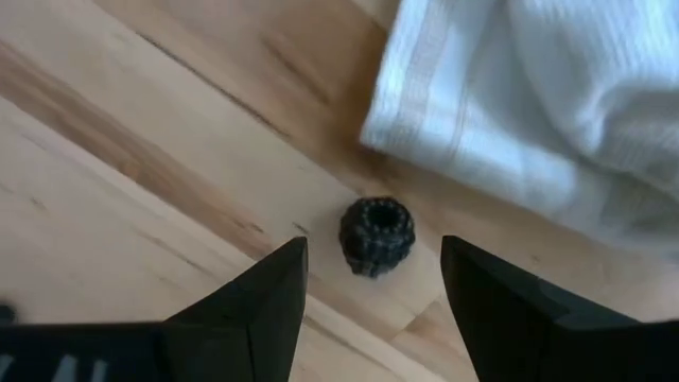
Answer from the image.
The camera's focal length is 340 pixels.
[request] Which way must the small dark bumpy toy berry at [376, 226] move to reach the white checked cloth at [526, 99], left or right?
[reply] Right.
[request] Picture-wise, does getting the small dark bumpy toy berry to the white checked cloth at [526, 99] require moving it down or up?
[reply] Up.
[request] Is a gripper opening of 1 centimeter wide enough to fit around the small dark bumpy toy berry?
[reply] No.
